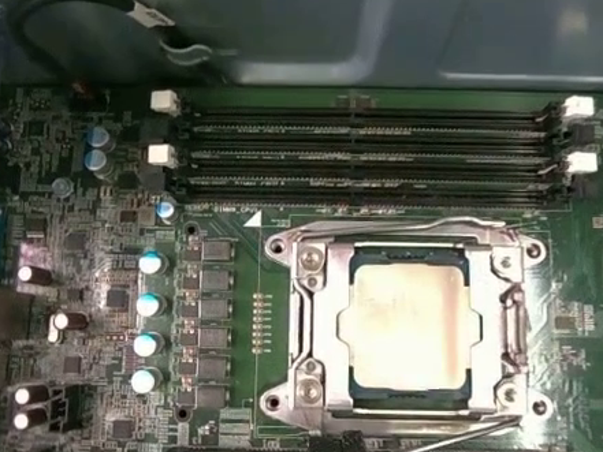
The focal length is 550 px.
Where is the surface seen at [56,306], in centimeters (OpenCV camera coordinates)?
(-8.9, 3.0, 19.7)

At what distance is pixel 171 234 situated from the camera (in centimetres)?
20.1

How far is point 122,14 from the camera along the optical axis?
17.0 centimetres

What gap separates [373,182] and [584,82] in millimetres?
88

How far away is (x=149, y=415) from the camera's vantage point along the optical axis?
0.19 m

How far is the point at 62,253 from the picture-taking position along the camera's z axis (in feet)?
0.66

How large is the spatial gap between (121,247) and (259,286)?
2.09 inches

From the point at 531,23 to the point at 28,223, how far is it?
187 millimetres

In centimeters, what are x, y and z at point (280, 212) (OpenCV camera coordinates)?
(-0.8, -0.5, 20.3)

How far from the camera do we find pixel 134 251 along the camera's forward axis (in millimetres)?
200

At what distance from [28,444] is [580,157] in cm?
21.7

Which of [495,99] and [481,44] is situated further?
[495,99]

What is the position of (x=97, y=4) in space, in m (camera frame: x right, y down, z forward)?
(-0.061, -0.067, 0.165)

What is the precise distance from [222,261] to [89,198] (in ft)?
0.18

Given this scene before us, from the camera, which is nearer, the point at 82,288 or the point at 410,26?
the point at 410,26

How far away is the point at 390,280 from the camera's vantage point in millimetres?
189

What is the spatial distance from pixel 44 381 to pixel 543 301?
182mm

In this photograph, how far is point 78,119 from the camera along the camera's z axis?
0.21 meters

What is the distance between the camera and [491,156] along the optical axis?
20.4cm

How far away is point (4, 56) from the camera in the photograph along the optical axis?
0.599ft
